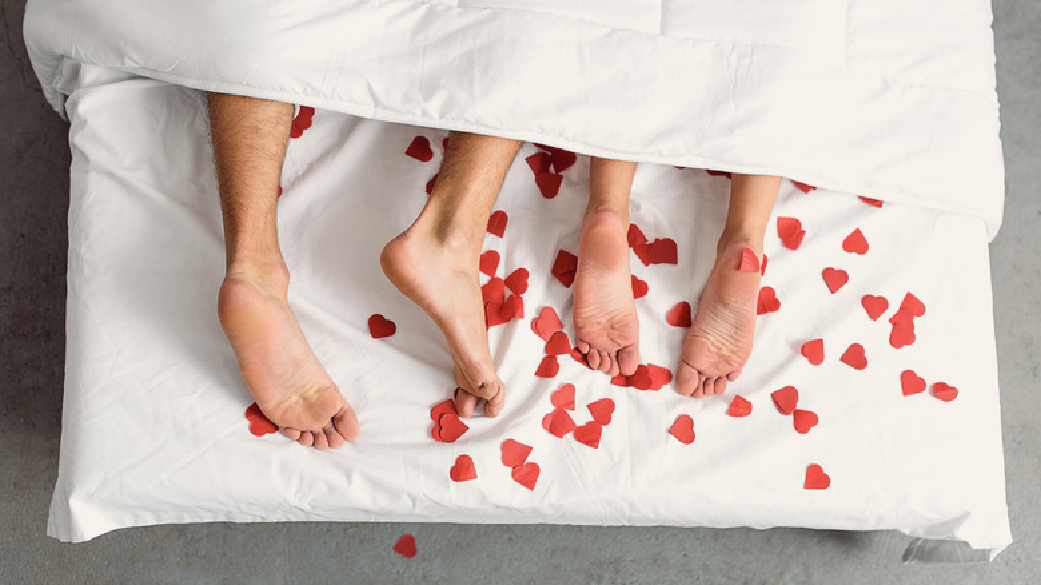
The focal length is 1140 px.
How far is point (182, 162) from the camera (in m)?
1.690
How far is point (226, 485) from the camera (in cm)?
159.9
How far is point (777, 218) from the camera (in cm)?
176.2
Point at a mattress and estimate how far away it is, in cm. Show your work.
Location: (395, 381)
Endpoints: (68, 301), (996, 401)
Span in pixels = sqrt((996 - 68)**2 + (401 - 301)**2) = 933 px
Real span ~ 136.0 cm
Distance from the camera = focal length * real span / span in pixels = 1140 * 136.0 / 933 = 166.2 cm
